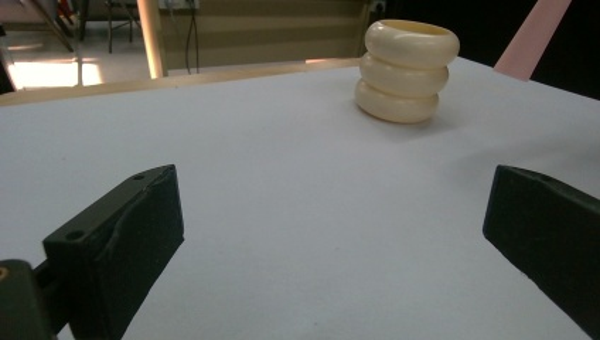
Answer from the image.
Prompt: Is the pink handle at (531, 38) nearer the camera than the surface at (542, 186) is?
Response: No

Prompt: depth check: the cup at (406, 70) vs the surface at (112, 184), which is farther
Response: The cup at (406, 70)

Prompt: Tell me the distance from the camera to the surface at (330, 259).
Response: Approx. 0.193 m

